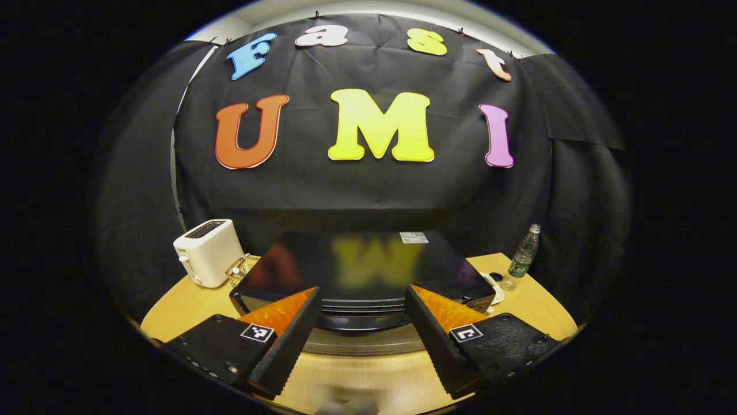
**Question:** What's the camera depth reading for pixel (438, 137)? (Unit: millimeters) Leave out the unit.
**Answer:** 511

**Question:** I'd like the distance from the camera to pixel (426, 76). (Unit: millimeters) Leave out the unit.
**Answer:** 464

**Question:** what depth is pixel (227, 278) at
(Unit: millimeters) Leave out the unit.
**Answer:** 365

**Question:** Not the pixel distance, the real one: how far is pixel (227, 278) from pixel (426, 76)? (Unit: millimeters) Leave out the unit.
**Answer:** 972

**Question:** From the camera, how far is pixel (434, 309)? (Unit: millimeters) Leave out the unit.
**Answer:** 96

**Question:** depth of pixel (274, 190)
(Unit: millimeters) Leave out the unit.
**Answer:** 497

